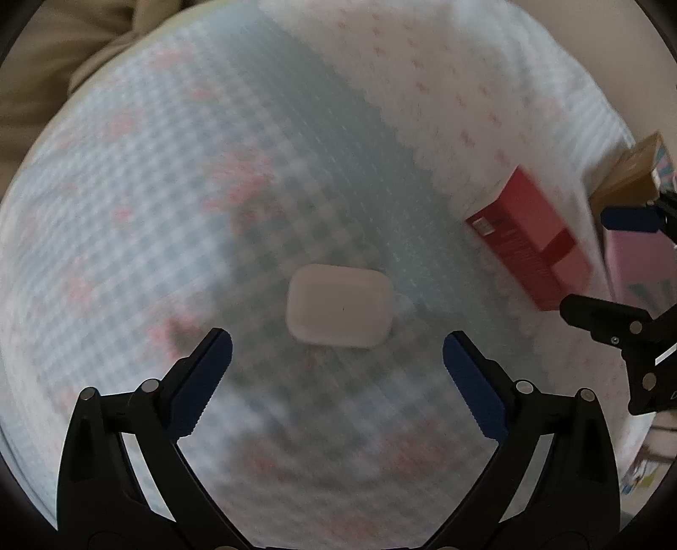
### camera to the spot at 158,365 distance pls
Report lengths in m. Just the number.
0.132

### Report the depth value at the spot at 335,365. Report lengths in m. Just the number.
0.144

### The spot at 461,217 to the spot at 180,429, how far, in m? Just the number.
0.192

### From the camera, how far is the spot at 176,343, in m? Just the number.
0.137

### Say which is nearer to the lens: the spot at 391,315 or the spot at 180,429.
spot at 180,429

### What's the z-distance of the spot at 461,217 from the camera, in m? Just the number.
0.166

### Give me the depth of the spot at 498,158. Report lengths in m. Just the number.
0.176

